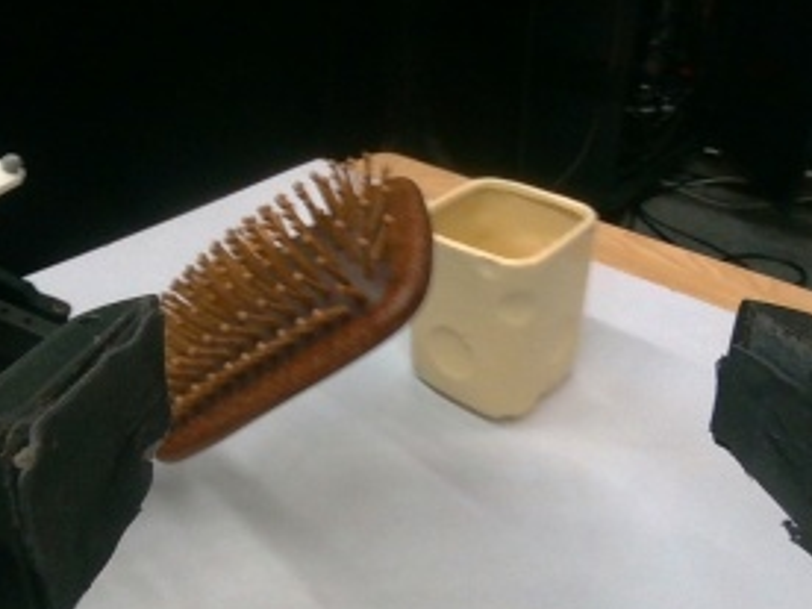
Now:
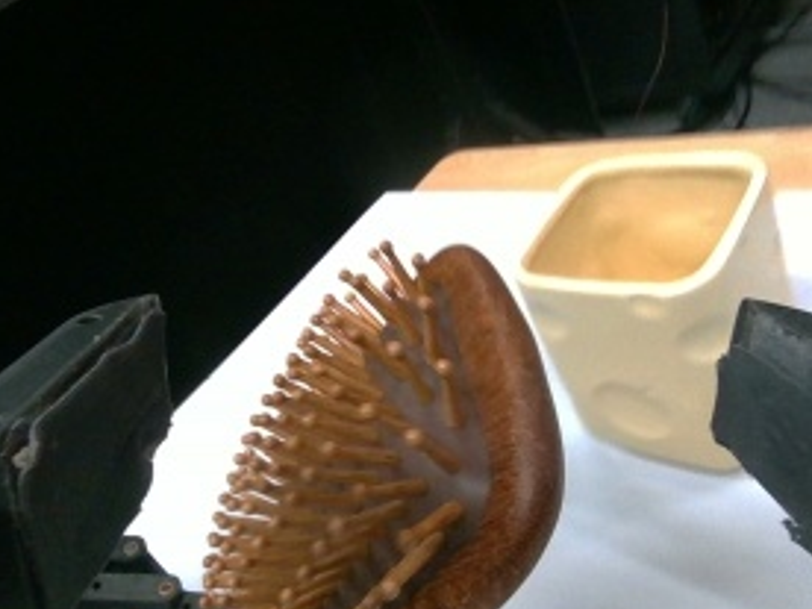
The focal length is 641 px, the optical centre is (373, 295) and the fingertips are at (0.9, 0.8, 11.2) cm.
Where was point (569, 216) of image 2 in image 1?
[461, 206]
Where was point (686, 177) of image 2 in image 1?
[546, 208]
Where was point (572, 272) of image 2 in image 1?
[448, 244]
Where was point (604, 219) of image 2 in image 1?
[482, 221]
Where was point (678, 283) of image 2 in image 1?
[513, 260]
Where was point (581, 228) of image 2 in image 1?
[465, 221]
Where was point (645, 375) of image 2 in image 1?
[470, 325]
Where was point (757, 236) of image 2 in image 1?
[574, 266]
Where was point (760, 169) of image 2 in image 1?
[592, 216]
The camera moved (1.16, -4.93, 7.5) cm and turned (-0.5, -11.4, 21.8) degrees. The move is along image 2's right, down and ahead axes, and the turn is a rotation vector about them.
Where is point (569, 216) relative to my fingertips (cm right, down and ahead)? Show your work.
In image 1: (461, 206)
Lens distortion: small
Corrected for the turn = (461, 206) rotated by (0.5, 11.4, -21.8) degrees = (550, 144)
Disparity in y = 144 − 216 = -72 px
Pixels from centre = 144 − 295 = -151 px
Depth = (focal length × move down − pixels from centre × move ahead) ÷ disparity = (641 × (-4.93) − (-151) × 7.5) ÷ (-72) = (-3160.13 − (-1132.5)) ÷ (-72) = -2027.63 ÷ (-72) = 28.2 cm
Right of the camera = (x − centre x) × depth ÷ focal length = (569 − 373) × 28.2 ÷ 641 = 8.6 cm
Down from the camera = (y − centre y) × depth ÷ focal length = (216 − 295) × 28.2 ÷ 641 = -3.5 cm
From the fingertips = (right, down, depth) − fingertips = (8.6, -3.5, 28.2) − (0.9, 0.8, 11.2) = (7.7, -4.3, 17.0) cm
Would closing now pinch that exact spot? no
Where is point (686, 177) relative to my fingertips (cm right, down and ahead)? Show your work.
In image 1: (546, 208)
Lens distortion: small
Corrected for the turn = (546, 208) rotated by (0.5, 11.4, -21.8) degrees = (639, 109)
Disparity in y = 109 − 177 = -68 px
Pixels from centre = 109 − 295 = -186 px
Depth = (focal length × move down − pixels from centre × move ahead) ÷ disparity = (641 × (-4.93) − (-186) × 7.5) ÷ (-68) = (-3160.13 − (-1395)) ÷ (-68) = -1765.13 ÷ (-68) = 26.0 cm
Right of the camera ≈ 12.8 cm
Down from the camera ≈ -4.8 cm
From the fingertips = (right, down, depth) − fingertips = (12.8, -4.8, 26.0) − (0.9, 0.8, 11.2) = (11.9, -5.6, 14.8) cm
Would closing now pinch that exact spot? no
